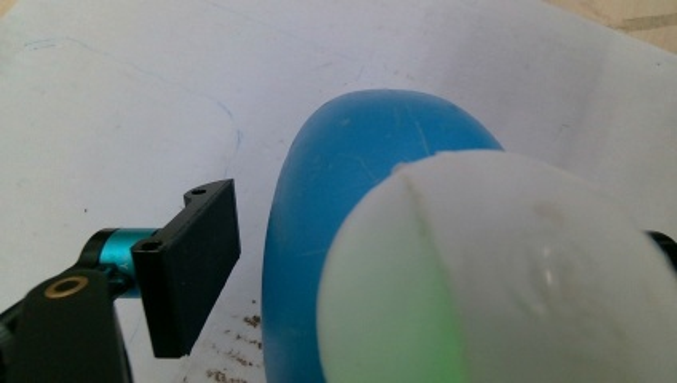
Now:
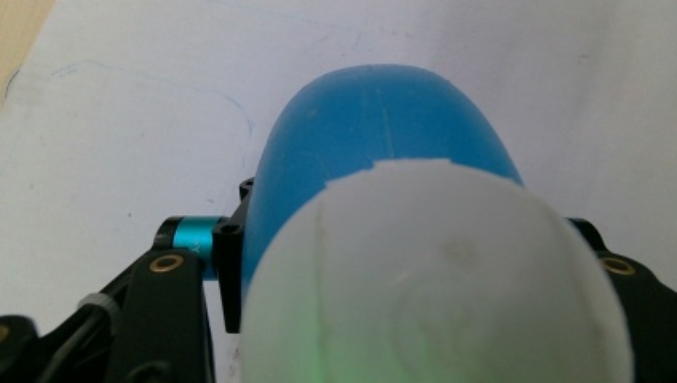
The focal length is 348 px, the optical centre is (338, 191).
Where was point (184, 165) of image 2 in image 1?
[159, 165]
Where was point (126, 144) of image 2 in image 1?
[98, 133]
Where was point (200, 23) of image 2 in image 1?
[203, 25]
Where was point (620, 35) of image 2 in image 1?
[595, 113]
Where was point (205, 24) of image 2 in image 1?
[208, 28]
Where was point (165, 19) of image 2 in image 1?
[166, 15]
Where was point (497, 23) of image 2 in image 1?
[491, 81]
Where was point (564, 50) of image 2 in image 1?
[548, 116]
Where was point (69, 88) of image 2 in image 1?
[42, 63]
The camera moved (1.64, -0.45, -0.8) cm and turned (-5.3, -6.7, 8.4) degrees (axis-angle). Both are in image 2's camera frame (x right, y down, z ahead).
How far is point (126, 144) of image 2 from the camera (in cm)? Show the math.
Match in image 1: (98, 133)
Lens distortion: small
With the camera's turn undone = (98, 133) rotated by (5.3, 6.7, -8.4) degrees = (143, 136)
Shift in x = 143 - 126 = 17 px
Pixels from centre = 143 - 338 = -195 px
Depth = (focal length * move right - pixels from centre * move ahead) / shift = (348 * 1.64 - (-195) * (-0.8)) / 17 = (570.72 - 156) / 17 = 414.72 / 17 = 24.4 cm
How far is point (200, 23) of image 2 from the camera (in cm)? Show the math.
Match in image 1: (203, 25)
Lens distortion: small
With the camera's turn undone = (203, 25) rotated by (5.3, 6.7, -8.4) degrees = (218, 11)
Shift in x = 218 - 200 = 18 px
Pixels from centre = 218 - 338 = -120 px
Depth = (focal length * move right - pixels from centre * move ahead) / shift = (348 * 1.64 - (-120) * (-0.8)) / 18 = (570.72 - 96) / 18 = 474.72 / 18 = 26.4 cm
